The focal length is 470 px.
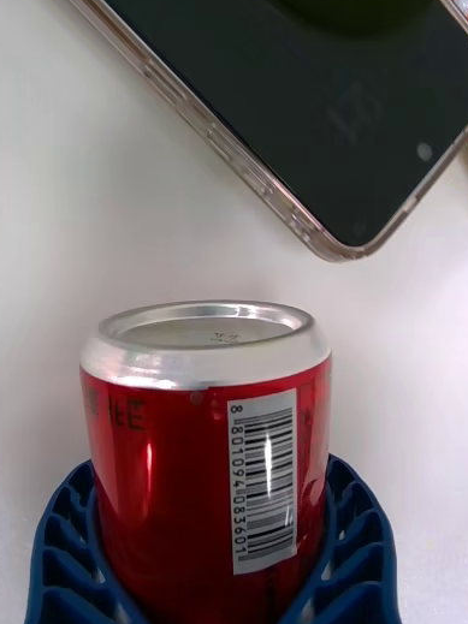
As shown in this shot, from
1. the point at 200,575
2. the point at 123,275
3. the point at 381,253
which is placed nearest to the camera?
the point at 200,575

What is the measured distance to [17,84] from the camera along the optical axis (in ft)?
0.435

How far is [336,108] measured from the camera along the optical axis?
11.9 centimetres

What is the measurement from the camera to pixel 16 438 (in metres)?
0.132

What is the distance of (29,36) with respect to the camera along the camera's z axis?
134 millimetres

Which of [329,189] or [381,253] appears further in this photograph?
[381,253]

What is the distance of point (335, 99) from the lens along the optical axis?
119mm

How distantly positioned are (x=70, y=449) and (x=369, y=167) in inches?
4.49

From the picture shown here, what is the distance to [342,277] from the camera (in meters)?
0.163

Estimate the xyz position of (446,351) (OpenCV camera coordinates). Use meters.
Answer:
(0.077, 0.014, 0.175)

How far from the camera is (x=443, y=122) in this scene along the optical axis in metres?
0.129

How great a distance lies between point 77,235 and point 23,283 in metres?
0.021

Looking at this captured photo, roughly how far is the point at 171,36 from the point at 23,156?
5.7 cm

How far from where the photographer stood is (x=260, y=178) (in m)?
0.114

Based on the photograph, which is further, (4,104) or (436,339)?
(436,339)

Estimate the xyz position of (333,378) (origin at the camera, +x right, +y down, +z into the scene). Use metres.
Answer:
(0.033, 0.022, 0.161)

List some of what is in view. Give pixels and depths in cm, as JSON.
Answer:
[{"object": "phone", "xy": [274, 60], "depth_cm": 11.5}]

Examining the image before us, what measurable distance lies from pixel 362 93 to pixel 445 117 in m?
0.026
